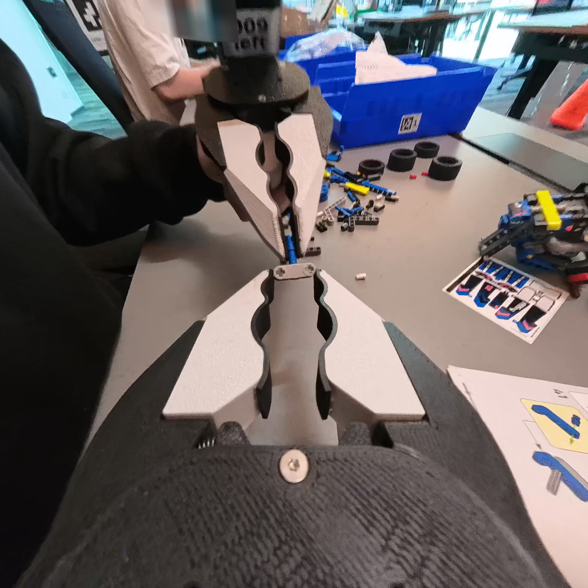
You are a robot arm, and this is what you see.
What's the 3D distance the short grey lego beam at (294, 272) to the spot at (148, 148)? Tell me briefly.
~23.5 centimetres

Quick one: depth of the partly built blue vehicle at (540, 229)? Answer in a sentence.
I'd estimate 21.8 centimetres.

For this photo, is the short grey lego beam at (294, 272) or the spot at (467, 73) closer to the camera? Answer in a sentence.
The closer one is the short grey lego beam at (294, 272).

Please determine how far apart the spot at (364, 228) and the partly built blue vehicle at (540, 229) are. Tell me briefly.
Straight line: 16.7 centimetres.

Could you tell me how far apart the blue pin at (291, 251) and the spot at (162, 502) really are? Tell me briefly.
Roughly 11.6 centimetres in a straight line.

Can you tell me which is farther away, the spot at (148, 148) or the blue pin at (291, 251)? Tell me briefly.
Probably the spot at (148, 148).

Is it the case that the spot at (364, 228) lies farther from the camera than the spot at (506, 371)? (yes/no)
Yes

